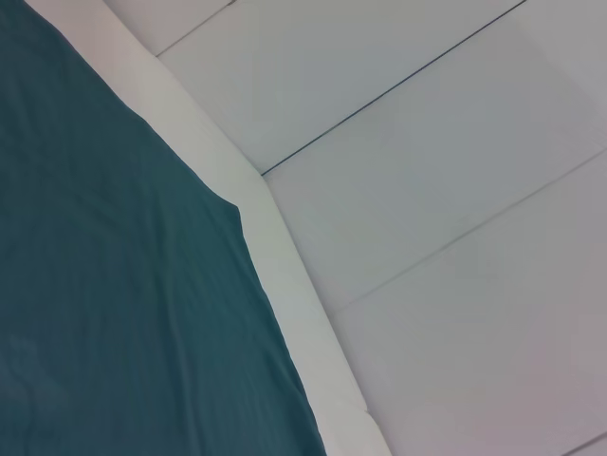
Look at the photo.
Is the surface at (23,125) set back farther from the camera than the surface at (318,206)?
No
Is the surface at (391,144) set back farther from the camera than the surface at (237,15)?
Yes
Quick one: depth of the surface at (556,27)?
113.0 centimeters
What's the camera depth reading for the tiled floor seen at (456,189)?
108.8 centimeters
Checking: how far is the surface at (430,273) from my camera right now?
103.6 centimeters
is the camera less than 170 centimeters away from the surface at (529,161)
Yes
